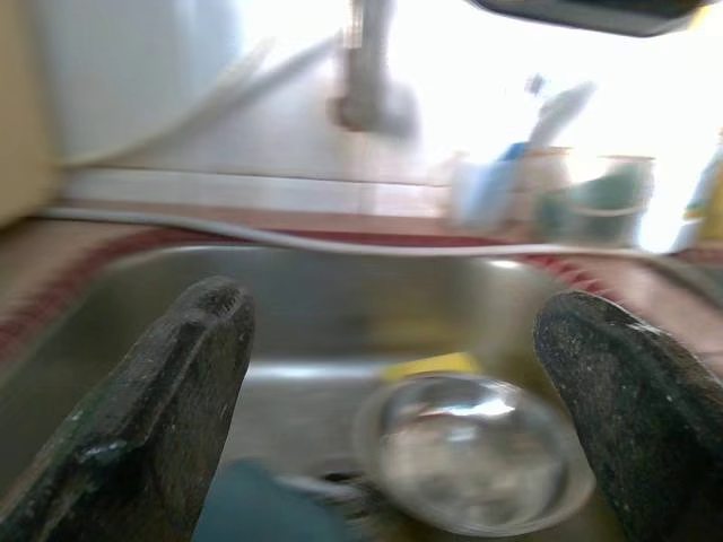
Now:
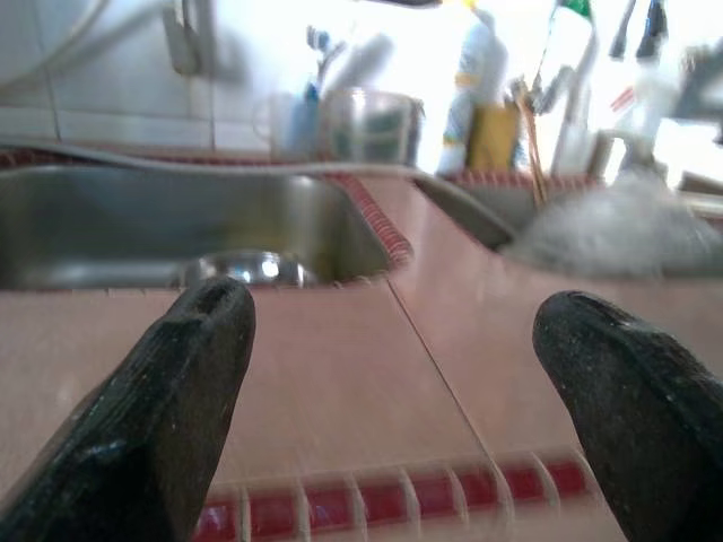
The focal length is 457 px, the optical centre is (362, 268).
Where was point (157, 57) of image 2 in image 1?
[316, 106]
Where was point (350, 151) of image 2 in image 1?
[561, 226]
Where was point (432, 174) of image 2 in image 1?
[663, 254]
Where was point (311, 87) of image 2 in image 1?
[514, 144]
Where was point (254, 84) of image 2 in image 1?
[429, 138]
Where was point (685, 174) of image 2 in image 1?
out of view
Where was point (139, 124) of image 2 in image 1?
[285, 188]
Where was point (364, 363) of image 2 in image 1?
out of view
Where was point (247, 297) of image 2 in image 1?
on the gripper
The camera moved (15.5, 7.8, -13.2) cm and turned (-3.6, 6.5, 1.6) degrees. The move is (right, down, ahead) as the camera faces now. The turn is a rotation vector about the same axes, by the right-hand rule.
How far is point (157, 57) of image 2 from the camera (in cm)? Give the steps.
In image 1: (316, 106)
Lens distortion: small
With the camera's turn undone = (316, 106) rotated by (3.6, -6.5, -1.6) degrees = (256, 72)
Shift in x = 256 - 157 = 99 px
Pixels from centre = 256 - 362 = -106 px
Depth = (focal length * move right - pixels from centre * move ahead) / shift = (457 * 15.5 - (-106) * (-13.2)) / 99 = (7083.5 - 1399.2) / 99 = 5684.3 / 99 = 57.4 cm
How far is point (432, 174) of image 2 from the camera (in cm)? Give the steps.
In image 1: (663, 254)
Lens distortion: small
With the camera's turn undone = (663, 254) rotated by (3.6, -6.5, -1.6) degrees = (594, 220)
Shift in x = 594 - 432 = 162 px
Pixels from centre = 594 - 362 = 232 px
Depth = (focal length * move right - pixels from centre * move ahead) / shift = (457 * 15.5 - 232 * (-13.2)) / 162 = (7083.5 - (-3062.4)) / 162 = 10145.9 / 162 = 62.6 cm
